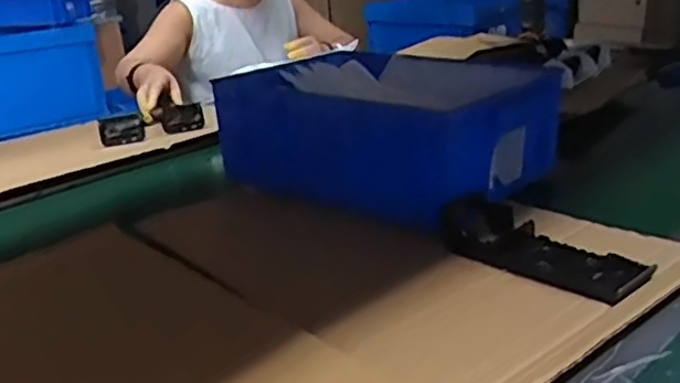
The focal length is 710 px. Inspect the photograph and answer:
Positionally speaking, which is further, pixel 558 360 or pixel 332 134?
pixel 332 134

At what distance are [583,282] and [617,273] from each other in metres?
0.038

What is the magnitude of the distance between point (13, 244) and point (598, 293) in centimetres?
83.2

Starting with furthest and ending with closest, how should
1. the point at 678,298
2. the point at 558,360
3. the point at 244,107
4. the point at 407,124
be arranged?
the point at 244,107, the point at 407,124, the point at 678,298, the point at 558,360

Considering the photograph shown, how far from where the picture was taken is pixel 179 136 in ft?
4.247

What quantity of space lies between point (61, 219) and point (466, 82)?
0.640 metres

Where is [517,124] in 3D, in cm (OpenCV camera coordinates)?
(21.8, -8.3, 87.3)

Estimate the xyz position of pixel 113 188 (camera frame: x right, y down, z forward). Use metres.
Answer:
(-0.367, -0.005, 1.146)

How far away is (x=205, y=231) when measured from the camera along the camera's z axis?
3.115ft

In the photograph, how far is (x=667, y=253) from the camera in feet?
2.456

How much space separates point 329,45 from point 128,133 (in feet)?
2.461

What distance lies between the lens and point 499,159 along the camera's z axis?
87.8 centimetres

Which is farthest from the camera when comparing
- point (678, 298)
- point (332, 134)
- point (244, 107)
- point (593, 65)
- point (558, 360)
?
point (593, 65)

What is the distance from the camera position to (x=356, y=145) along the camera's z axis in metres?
0.879

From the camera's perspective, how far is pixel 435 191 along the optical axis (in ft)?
2.710

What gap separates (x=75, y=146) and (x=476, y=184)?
2.546 ft

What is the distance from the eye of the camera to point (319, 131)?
90.8 centimetres

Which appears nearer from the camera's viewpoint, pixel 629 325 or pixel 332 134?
pixel 629 325

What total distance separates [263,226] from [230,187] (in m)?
0.153

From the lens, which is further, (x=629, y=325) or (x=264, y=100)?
(x=264, y=100)

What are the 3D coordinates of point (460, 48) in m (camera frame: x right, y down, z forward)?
(0.273, -0.324, 1.605)

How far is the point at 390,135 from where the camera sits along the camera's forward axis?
834mm

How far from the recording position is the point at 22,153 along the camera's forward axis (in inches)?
49.76
